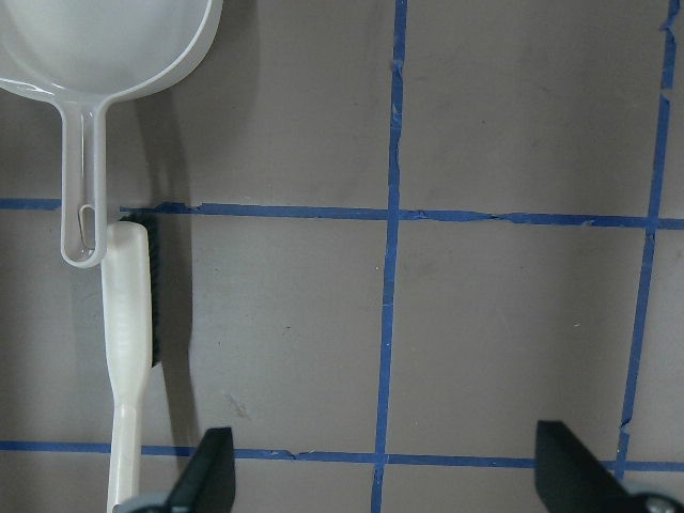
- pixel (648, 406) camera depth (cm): 48
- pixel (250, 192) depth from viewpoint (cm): 45
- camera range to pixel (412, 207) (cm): 45
